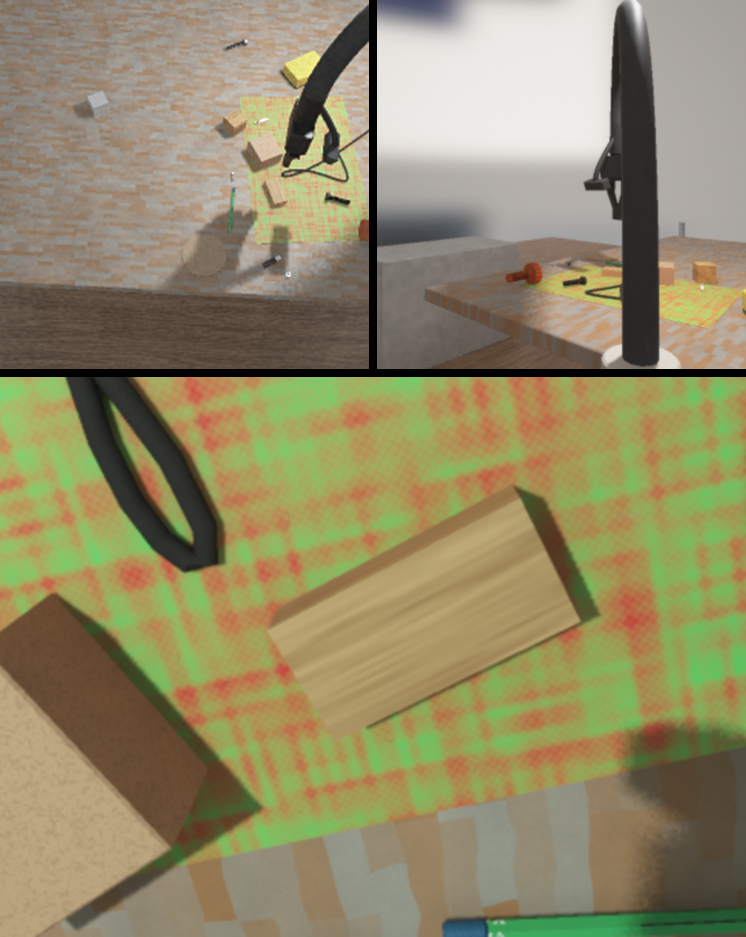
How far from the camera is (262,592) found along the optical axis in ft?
0.725

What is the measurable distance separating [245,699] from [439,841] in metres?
0.066

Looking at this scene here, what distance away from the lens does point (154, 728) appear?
226 mm

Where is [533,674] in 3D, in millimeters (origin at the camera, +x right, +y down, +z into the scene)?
(41, 5, 226)

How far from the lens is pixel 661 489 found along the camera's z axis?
208 millimetres

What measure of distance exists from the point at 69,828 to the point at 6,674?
0.037 meters

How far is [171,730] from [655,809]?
0.130m

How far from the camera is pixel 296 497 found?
213 millimetres

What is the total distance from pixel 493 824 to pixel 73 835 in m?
0.107

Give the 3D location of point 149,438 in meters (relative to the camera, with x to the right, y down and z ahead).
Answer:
(-0.050, -0.049, 0.203)

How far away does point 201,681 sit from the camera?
0.230 m

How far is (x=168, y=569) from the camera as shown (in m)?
0.220

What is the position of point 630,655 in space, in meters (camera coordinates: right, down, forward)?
(0.065, 0.000, 0.223)

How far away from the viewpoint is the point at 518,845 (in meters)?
0.244

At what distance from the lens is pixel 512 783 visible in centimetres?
23.7

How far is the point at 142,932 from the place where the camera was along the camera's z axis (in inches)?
10.19
